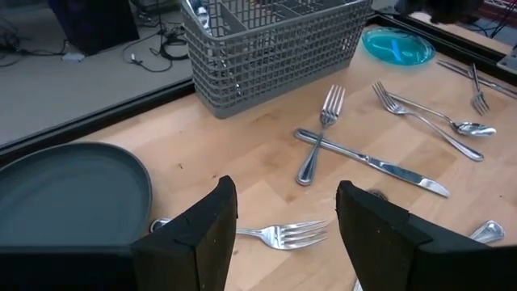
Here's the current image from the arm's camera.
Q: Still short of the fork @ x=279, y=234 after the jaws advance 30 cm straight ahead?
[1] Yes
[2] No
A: [2] No
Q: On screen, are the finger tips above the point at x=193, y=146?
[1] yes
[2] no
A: [2] no
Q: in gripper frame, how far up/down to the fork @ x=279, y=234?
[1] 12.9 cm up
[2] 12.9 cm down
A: [2] 12.9 cm down
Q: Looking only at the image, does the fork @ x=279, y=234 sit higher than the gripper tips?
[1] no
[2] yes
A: [1] no
